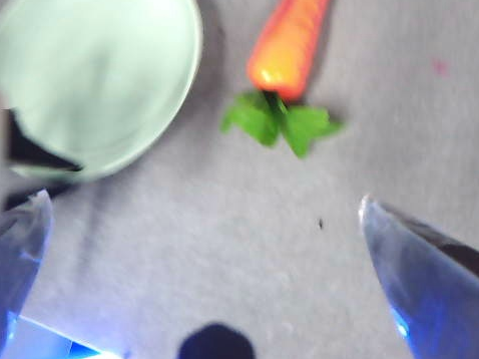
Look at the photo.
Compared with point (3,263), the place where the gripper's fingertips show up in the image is higher.
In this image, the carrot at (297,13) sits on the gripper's right.
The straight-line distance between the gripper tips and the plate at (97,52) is 28.2 centimetres.
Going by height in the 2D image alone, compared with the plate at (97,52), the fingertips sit lower.
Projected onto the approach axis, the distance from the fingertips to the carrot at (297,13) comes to 20.2 centimetres.
